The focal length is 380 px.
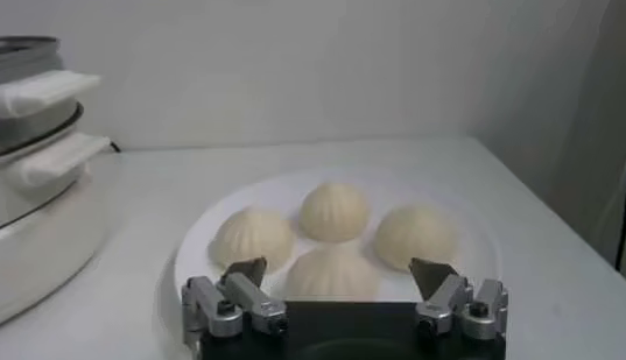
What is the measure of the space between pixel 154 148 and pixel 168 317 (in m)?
0.406

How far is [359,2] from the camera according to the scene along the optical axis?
56.1 cm

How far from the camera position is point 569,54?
58.4cm

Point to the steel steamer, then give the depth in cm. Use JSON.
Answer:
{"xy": [1, 134], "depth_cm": 31.1}

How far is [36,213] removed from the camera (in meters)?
0.356

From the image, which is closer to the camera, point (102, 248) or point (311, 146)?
point (102, 248)

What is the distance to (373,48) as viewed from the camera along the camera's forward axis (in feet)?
1.940

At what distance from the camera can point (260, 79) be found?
2.025 ft

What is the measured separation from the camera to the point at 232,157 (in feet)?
2.154

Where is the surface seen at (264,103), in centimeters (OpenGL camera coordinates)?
(-8.1, 12.8, -63.5)

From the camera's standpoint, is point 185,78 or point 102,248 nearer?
point 102,248

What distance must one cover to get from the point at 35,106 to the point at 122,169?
354mm

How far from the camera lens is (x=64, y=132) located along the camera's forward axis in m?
0.363

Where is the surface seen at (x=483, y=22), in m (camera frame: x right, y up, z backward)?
(0.259, 0.239, -0.568)

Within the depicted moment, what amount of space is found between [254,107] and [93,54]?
26.3cm

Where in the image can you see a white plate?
[195, 251]

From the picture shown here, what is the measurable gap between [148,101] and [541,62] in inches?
25.23

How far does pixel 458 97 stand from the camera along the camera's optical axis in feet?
2.043

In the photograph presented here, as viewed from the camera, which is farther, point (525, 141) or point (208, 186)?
point (525, 141)
